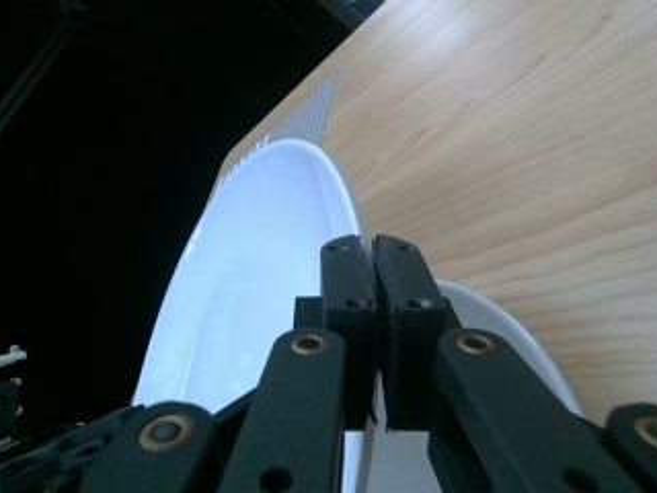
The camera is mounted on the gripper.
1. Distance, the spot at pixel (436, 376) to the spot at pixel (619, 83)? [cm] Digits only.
19.5
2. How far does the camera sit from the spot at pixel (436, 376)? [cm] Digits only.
7.1
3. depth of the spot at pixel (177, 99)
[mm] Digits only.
1386
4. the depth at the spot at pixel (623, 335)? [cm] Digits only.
15.2
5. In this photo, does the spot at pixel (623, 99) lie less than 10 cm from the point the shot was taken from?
No
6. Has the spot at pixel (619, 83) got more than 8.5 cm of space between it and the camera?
Yes
